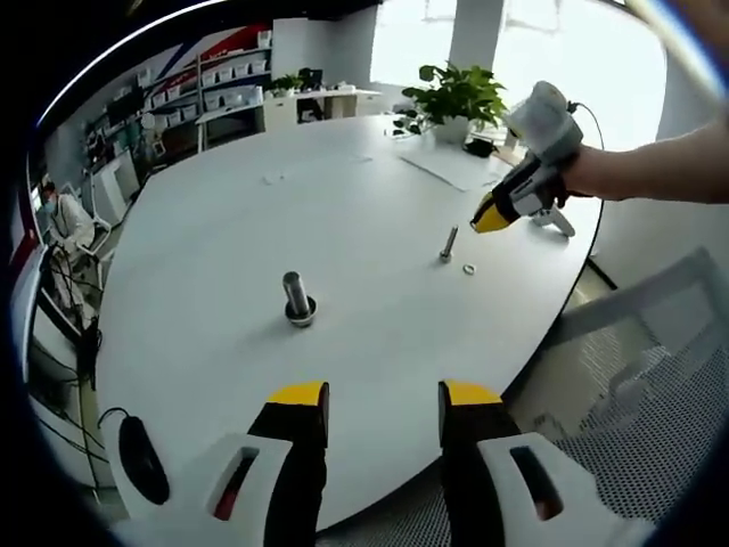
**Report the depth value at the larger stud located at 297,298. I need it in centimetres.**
23 cm

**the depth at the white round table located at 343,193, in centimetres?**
47 cm

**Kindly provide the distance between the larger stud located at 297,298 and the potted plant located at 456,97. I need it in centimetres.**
87 cm

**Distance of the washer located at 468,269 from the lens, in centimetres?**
34 cm

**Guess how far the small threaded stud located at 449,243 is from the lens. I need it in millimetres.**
336 mm

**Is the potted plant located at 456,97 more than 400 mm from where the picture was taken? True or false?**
true

